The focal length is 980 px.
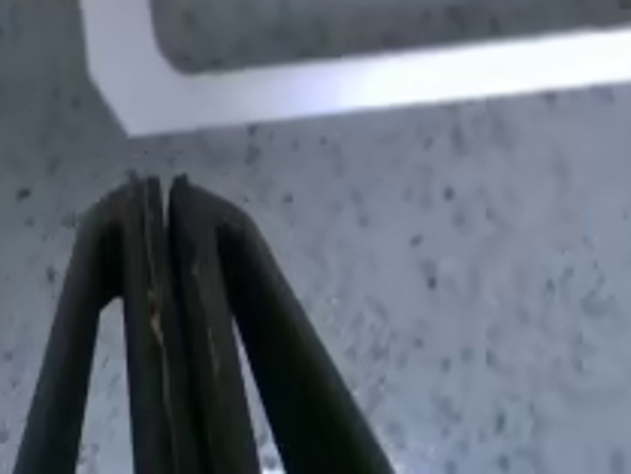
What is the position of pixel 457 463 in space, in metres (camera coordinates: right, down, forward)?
(0.035, 0.059, 0.268)

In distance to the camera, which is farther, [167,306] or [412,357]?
[412,357]

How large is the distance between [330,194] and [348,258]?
17mm

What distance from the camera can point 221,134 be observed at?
25.2cm

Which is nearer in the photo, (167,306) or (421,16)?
(167,306)

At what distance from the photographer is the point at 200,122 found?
0.211 metres

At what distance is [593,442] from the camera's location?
0.902 feet

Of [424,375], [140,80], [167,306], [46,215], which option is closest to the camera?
[167,306]

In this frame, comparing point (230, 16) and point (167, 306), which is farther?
point (230, 16)

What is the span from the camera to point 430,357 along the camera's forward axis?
0.872 ft

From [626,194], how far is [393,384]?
0.076m

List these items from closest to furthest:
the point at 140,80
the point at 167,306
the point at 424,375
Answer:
the point at 167,306, the point at 140,80, the point at 424,375

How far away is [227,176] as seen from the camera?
0.253 metres

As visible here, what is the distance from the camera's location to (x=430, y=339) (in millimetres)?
265

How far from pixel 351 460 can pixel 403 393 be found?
178 millimetres

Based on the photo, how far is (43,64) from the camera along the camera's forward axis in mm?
243

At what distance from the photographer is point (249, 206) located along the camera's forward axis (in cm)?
25.5

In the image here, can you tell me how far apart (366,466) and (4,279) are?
17.8 centimetres

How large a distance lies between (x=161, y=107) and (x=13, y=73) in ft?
0.186

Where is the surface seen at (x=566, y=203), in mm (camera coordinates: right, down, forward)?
(61, -8, 270)

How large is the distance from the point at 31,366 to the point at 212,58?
0.093m

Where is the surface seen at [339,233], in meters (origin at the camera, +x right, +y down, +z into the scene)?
(0.005, -0.001, 0.260)

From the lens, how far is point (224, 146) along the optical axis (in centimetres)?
25.3
